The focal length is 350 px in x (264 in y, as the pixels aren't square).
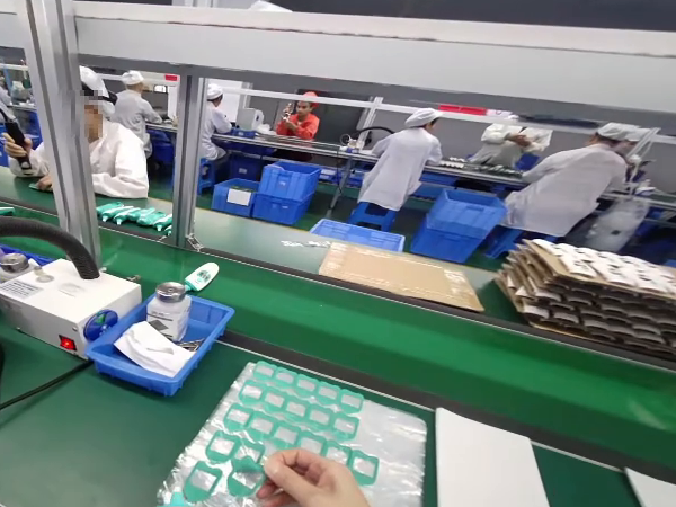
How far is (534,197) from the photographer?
11.649 feet

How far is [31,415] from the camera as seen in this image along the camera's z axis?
28.9 cm

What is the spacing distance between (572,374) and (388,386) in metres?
0.33

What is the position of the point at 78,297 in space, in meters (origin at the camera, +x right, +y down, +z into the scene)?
(-0.337, 0.070, 0.388)

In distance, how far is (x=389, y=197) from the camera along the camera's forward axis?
3430 millimetres

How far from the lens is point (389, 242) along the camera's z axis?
1900 millimetres

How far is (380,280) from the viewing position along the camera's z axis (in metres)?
0.92

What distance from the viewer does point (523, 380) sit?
0.65 meters

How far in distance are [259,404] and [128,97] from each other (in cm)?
404.0

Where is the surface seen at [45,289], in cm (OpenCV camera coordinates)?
(-38.8, 5.5, 38.4)

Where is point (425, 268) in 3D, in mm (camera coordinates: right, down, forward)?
(218, 60, 1077)

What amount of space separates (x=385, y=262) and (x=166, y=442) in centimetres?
82.1

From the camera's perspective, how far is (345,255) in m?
1.04

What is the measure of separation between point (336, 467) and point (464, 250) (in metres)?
3.13

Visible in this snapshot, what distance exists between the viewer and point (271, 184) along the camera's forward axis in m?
3.24

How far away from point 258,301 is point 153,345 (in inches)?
11.28

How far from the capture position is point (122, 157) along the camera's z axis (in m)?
1.19

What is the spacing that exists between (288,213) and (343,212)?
1.38 metres
